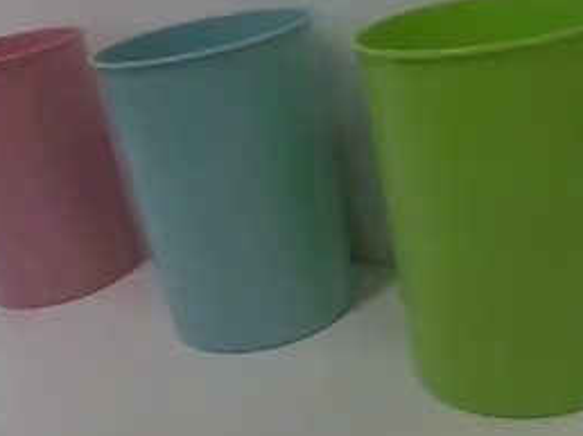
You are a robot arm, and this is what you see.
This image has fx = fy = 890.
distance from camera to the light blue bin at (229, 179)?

Roughly 60.2 centimeters.

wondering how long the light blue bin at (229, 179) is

26.9 centimeters.

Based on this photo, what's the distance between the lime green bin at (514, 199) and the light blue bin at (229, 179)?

Just about 21.2 centimeters.

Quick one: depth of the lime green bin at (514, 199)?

46.5 centimeters or so.

